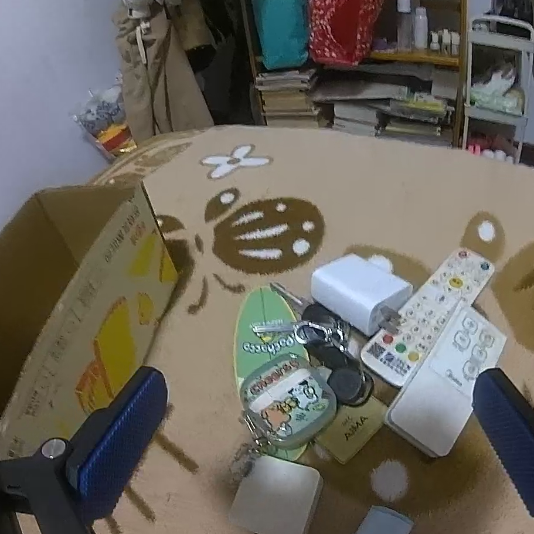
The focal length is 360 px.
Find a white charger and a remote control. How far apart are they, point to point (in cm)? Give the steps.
White charger: at (349, 285), depth ≈ 26.5 cm
Remote control: at (466, 272), depth ≈ 28.7 cm
Difference across the image ≈ 10.2 cm
Depth difference = 28.7 - 26.5 = 2.2 cm
Total distance = √(difference across the image² + depth difference²) = √(10.2² + 2.2²) = 10.4 cm
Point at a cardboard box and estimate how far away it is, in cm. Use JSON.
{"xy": [62, 306], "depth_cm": 17.0}
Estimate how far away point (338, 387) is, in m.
0.234
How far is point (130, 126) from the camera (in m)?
1.078
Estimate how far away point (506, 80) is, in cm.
86.3
